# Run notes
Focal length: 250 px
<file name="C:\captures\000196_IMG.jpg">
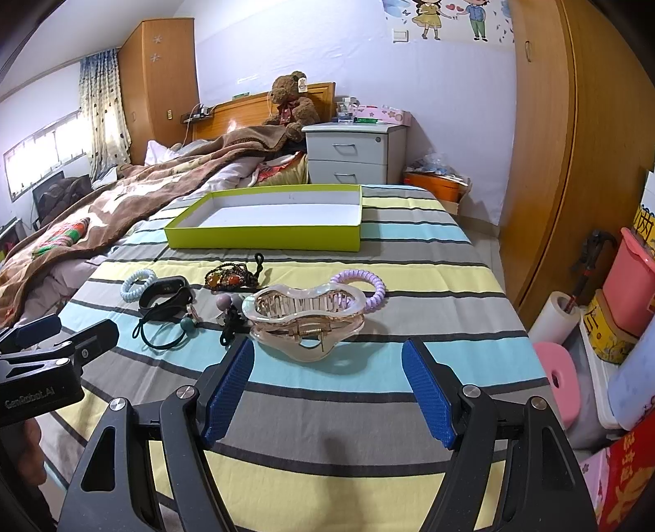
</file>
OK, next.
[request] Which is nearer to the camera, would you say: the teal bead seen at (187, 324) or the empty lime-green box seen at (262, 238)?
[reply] The teal bead.
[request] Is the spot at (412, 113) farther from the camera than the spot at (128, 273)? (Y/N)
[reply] Y.
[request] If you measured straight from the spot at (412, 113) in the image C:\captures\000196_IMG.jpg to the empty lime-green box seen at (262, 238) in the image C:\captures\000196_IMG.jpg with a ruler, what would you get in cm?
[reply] 135.0 cm.
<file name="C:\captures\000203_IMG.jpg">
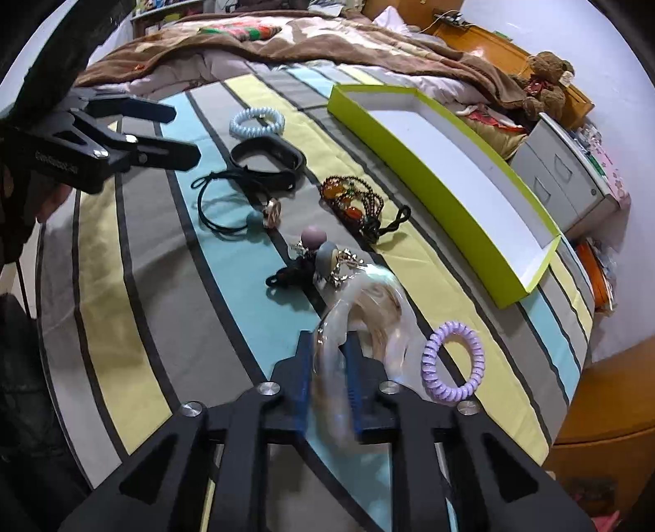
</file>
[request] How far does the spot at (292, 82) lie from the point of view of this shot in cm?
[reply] 29.2 cm.
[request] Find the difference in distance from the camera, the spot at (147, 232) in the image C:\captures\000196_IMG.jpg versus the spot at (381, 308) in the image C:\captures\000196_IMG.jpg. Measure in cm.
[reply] 17.8 cm.
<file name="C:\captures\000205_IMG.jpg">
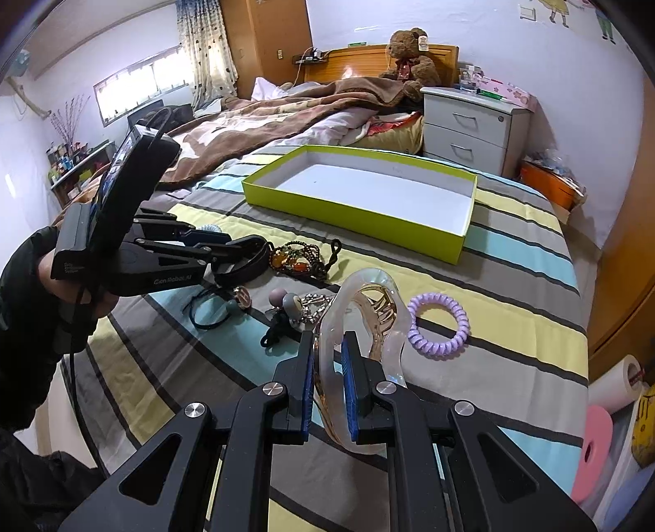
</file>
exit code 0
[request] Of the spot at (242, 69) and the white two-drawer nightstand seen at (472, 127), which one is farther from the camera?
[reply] The spot at (242, 69).
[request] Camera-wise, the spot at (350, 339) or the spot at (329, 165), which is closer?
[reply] The spot at (350, 339).
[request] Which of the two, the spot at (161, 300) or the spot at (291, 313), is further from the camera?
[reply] The spot at (161, 300).
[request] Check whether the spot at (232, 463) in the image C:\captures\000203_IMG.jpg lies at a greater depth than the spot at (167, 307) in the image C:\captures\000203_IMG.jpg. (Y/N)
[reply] N.
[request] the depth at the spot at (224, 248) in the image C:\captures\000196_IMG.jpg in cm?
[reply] 31.7 cm.
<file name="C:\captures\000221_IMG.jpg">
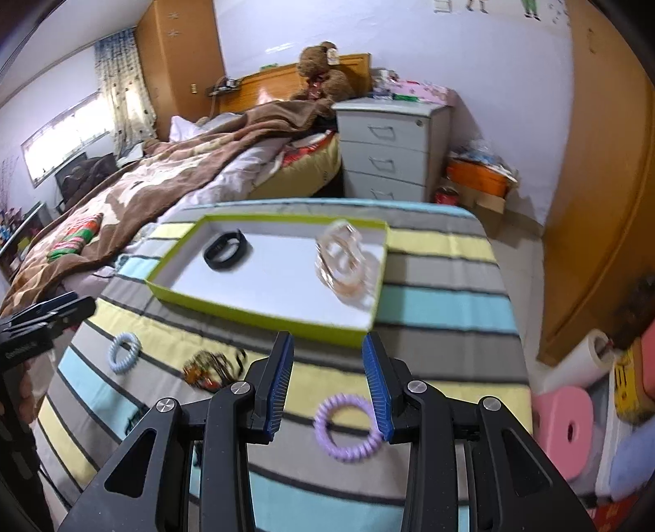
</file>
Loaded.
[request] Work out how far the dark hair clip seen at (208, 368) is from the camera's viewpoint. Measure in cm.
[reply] 20.5 cm.
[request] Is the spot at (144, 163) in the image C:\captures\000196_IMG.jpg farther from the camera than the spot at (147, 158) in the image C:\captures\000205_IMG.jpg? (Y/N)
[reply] Y.
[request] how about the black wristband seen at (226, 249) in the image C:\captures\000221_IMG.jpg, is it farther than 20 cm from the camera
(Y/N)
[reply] Y.
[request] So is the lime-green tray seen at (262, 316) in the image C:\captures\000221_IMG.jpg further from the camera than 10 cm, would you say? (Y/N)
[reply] Y.
